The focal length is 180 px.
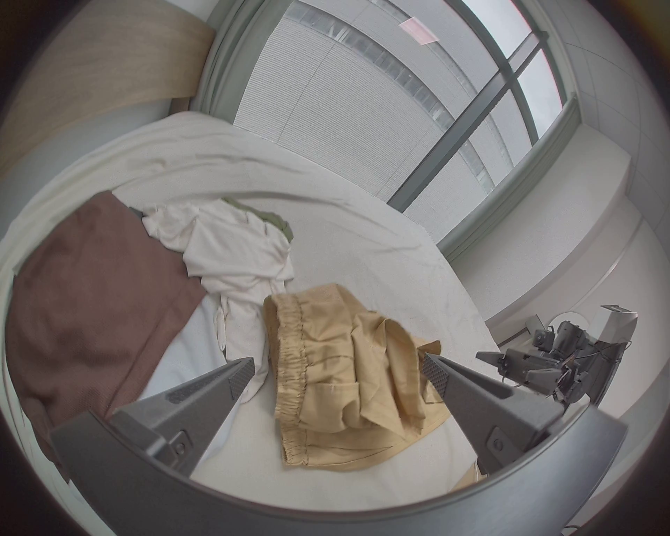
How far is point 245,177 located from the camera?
1.512 feet

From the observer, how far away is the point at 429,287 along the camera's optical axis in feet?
2.228

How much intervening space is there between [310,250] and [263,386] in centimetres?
29.9

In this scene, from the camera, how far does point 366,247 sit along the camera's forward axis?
0.585 metres

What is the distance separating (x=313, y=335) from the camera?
20.2 cm

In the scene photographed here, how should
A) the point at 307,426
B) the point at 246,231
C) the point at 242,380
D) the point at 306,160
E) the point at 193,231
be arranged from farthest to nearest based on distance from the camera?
the point at 306,160 → the point at 246,231 → the point at 193,231 → the point at 307,426 → the point at 242,380

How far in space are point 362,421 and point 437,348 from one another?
233mm

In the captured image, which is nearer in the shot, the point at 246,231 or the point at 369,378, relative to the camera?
the point at 369,378

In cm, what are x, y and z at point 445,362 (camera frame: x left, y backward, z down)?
(-5.8, -7.8, 4.9)

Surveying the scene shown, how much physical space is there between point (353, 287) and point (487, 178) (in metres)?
1.838

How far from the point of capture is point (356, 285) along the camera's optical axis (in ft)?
1.415

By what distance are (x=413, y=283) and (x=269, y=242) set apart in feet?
1.711

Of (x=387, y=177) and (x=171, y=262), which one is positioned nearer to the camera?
(x=171, y=262)

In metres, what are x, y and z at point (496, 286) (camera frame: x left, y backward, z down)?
(-1.648, -1.450, 0.184)

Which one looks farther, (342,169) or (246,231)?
(342,169)

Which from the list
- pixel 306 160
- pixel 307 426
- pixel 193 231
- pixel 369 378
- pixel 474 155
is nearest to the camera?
pixel 307 426

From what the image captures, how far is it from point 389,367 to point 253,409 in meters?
0.204

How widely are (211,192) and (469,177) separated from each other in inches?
72.09

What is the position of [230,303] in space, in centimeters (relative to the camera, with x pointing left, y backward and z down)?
(12.9, -20.3, 4.4)

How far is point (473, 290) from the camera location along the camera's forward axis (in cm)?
163.4

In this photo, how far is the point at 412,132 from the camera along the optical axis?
41.16 inches

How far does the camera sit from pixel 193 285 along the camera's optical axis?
7.57 inches

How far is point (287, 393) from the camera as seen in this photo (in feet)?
0.517
